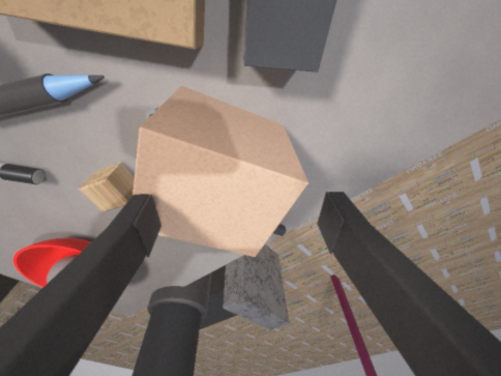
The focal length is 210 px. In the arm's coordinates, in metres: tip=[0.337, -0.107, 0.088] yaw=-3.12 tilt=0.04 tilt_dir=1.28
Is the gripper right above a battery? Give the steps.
Battery: pixel (9, 172)
Going straight down, the gripper lands at: (239, 208)
Offset right in the picture ≈ -0.188 m
Offset up in the picture ≈ -0.019 m (measured in the arm's xy plane; from this camera angle, the point appears above the landing spot)
Picture right, in the arm's axes = (cos(yaw), sin(yaw)) = (cos(-3.12), sin(-3.12)) = (-1.000, -0.022)
Picture up, in the arm's axes = (-sin(yaw), cos(yaw)) = (0.022, -1.000)
Move = offset right · picture right + offset up · picture up = -0.188 · (-1.000, -0.022) + (-0.019) · (0.022, -1.000) = (0.188, 0.023) m
New position = tip + move = (0.337, -0.107) + (0.188, 0.023) = (0.525, -0.084) m
Length of the move = √(0.188² + 0.023²) = 0.189 m
Lined up (within 0.02 m)? 0.189 ≥ 0.02, so no
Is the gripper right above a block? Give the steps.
Block: pixel (109, 186)
Going straight down, the gripper lands at: (239, 208)
Offset right in the picture ≈ -0.102 m
Offset up in the picture ≈ -0.023 m (measured in the arm's xy plane; from this camera angle, the point appears above the landing spot)
Picture right, in the arm's axes = (cos(yaw), sin(yaw)) = (cos(-3.12), sin(-3.12)) = (-1.000, -0.022)
Picture up, in the arm's axes = (-sin(yaw), cos(yaw)) = (0.022, -1.000)
Move = offset right · picture right + offset up · picture up = -0.102 · (-1.000, -0.022) + (-0.023) · (0.022, -1.000) = (0.101, 0.025) m
New position = tip + move = (0.337, -0.107) + (0.101, 0.025) = (0.438, -0.082) m
Length of the move = √(0.101² + 0.025²) = 0.104 m
Lined up (within 0.02 m)? 0.104 ≥ 0.02, so no
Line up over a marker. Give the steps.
Marker: pixel (29, 94)
Going straight down, the gripper lands at: (239, 208)
Offset right in the picture ≈ -0.131 m
Offset up in the picture ≈ 0.043 m
Picture right, in the arm's axes = (cos(yaw), sin(yaw)) = (cos(-3.12), sin(-3.12)) = (-1.000, -0.022)
Picture up, in the arm's axes = (-sin(yaw), cos(yaw)) = (0.022, -1.000)
Move = offset right · picture right + offset up · picture up = -0.131 · (-1.000, -0.022) + 0.043 · (0.022, -1.000) = (0.132, -0.040) m
New position = tip + move = (0.337, -0.107) + (0.132, -0.040) = (0.469, -0.147) m
Length of the move = √(0.132² + (-0.040)²) = 0.138 m
Lined up to begin with (within 0.02 m)? 0.138 ≥ 0.02, so no
